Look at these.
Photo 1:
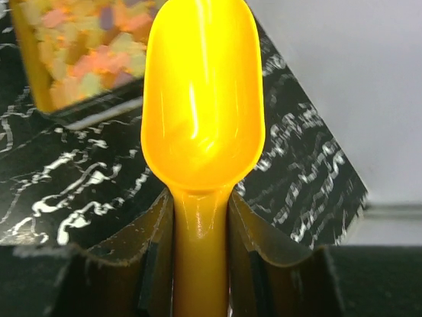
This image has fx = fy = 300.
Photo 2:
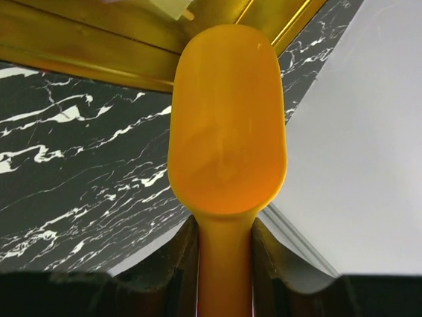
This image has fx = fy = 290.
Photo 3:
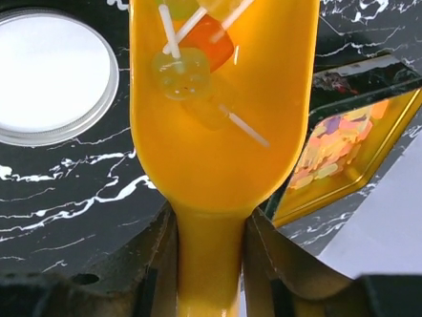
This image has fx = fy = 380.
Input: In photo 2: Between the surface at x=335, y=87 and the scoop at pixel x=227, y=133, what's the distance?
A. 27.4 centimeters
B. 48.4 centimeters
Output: B.
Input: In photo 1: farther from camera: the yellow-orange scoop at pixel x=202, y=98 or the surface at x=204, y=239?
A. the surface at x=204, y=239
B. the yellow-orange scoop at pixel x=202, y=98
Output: B.
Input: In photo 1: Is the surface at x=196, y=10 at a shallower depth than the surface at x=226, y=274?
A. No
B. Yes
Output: A.
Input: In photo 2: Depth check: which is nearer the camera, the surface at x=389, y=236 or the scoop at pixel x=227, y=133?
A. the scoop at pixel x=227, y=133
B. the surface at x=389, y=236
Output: A.
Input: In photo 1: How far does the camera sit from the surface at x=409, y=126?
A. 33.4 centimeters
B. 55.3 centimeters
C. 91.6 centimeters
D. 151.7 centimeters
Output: B.
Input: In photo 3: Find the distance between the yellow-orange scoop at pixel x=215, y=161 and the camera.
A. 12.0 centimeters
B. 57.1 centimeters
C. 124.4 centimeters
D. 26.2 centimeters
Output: A.
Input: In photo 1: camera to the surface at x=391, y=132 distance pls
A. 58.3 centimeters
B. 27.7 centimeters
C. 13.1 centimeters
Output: A.
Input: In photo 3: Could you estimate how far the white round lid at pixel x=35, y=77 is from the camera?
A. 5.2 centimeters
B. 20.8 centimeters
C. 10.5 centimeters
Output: B.
